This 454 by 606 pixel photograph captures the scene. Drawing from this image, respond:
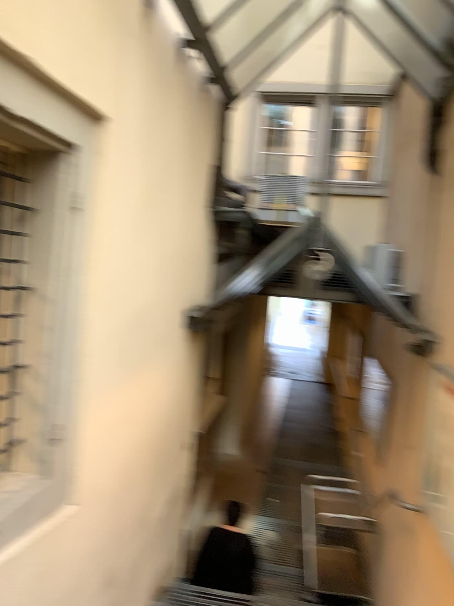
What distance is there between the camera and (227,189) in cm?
425

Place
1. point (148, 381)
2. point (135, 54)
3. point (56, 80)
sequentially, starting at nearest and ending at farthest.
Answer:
point (56, 80) → point (135, 54) → point (148, 381)

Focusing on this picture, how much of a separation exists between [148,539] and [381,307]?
2541 mm

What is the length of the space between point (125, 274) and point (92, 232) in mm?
448

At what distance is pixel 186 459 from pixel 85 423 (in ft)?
6.73

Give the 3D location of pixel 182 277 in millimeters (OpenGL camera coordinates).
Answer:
(-340, 179, -3740)

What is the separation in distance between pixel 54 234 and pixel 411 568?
9.77ft

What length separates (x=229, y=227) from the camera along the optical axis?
4473mm

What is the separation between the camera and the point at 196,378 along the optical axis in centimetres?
450

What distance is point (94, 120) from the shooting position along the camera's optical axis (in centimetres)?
216

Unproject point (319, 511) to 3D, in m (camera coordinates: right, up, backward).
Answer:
(0.81, -1.87, -4.49)

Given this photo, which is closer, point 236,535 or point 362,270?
point 236,535

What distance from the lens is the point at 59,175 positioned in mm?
2041

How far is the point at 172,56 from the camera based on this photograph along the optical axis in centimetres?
304

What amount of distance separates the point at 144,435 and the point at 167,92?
213cm

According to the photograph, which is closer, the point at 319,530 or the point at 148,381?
the point at 148,381

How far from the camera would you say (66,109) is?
1.95 meters

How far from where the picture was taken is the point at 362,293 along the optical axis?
442 centimetres

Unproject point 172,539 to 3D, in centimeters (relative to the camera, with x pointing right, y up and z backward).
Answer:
(-44, -189, -400)

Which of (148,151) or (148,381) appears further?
(148,381)

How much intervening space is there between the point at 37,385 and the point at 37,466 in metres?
0.35

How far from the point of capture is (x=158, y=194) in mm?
3047

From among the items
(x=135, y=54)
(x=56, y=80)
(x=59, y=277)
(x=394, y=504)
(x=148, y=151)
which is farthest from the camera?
(x=394, y=504)
